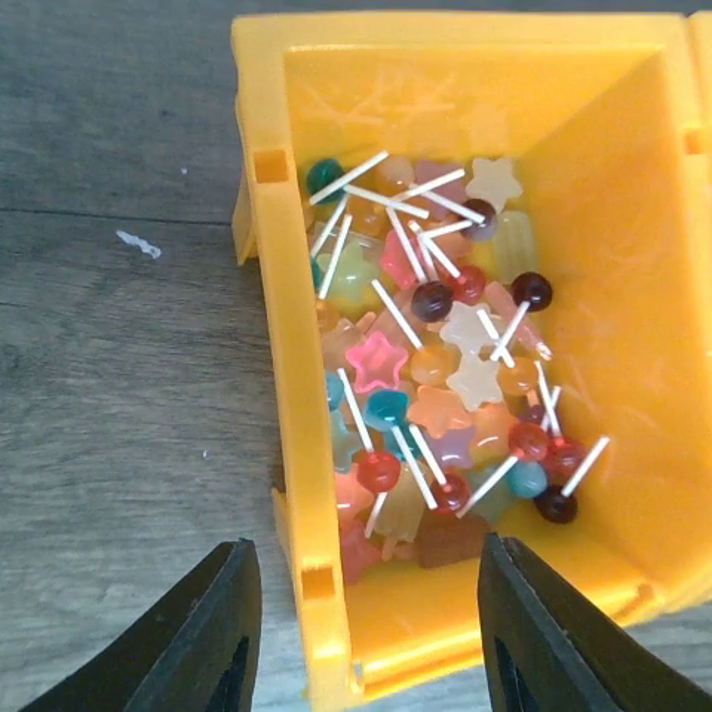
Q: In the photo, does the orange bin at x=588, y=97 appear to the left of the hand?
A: no
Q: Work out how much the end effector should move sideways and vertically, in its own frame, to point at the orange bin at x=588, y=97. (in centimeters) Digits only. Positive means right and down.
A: (6.5, -7.1)
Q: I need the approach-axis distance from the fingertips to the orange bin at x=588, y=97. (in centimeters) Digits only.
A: 11.8
